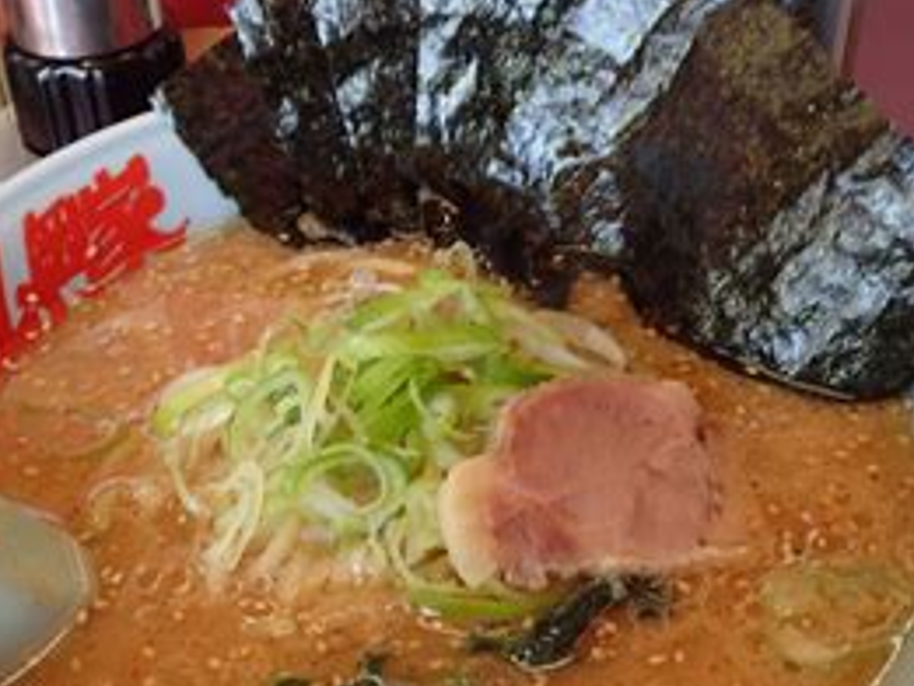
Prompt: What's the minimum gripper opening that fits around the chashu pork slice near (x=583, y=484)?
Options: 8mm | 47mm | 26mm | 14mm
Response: 47mm

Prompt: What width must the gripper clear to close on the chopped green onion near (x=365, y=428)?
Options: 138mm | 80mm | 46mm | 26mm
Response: 80mm

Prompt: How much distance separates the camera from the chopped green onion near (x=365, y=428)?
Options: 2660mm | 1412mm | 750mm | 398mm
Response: 398mm

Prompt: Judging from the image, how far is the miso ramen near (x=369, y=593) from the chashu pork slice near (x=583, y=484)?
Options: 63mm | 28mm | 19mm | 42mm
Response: 42mm

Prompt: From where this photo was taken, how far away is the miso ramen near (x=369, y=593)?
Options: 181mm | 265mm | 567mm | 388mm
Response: 388mm

